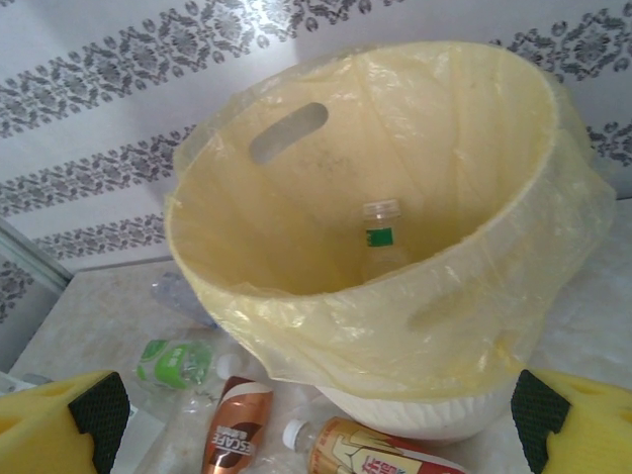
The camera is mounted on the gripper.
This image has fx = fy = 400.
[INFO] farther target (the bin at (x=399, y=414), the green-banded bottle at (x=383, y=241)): The green-banded bottle.
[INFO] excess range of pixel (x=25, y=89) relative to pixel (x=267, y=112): 17.8 cm.
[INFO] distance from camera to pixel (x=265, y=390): 45.2 cm.
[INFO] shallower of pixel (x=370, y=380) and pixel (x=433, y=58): Pixel (x=370, y=380).
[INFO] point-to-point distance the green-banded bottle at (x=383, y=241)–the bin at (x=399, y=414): 18.4 cm.
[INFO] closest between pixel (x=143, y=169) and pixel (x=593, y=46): Pixel (x=593, y=46).
